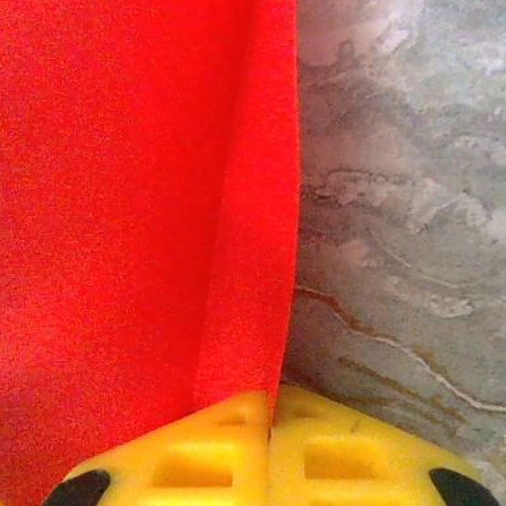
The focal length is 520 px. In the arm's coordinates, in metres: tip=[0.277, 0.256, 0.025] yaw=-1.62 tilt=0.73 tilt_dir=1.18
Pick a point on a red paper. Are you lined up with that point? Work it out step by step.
Red paper: pixel (70, 136)
Going straight down, the gripper lands at: (300, 392)
Error right in the picture: about -0.014 m
Error up in the picture: about 0.050 m
Picture right, in the arm's axes = (cos(yaw), sin(yaw)) = (cos(-1.62), sin(-1.62)) = (-0.049, -0.999)
Picture up, in the arm's axes = (-sin(yaw), cos(yaw)) = (0.999, -0.049)
Move = error right * picture right + error up * picture up = -0.014 * (-0.049, -0.999) + 0.050 * (0.999, -0.049) = (0.051, 0.012) m
Target = tip + move = (0.277, 0.256) + (0.051, 0.012) = (0.328, 0.268) m
Length of the move = sqrt(0.051^2 + 0.012^2) = 0.052 m
Lined up (within 0.02 m)? 0.052 >= 0.02, so no
